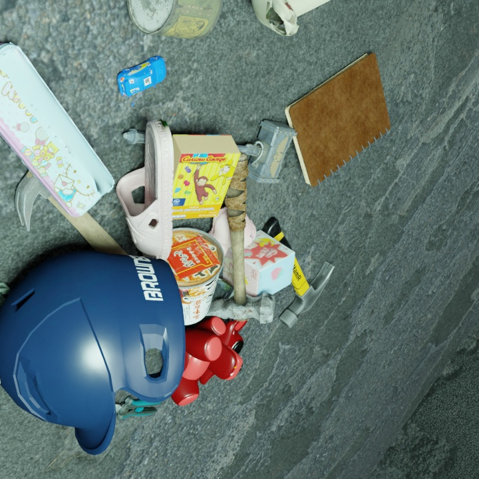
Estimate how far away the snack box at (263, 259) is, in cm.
111.9
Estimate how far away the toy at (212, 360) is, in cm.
114.2
